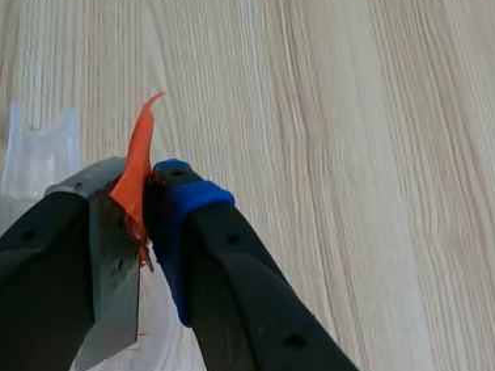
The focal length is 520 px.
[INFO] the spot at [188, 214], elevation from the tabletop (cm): 18.8
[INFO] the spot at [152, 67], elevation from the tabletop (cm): 0.0
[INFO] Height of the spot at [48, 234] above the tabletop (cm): 19.0
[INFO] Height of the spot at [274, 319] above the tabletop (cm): 21.7
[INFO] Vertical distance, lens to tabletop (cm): 28.3
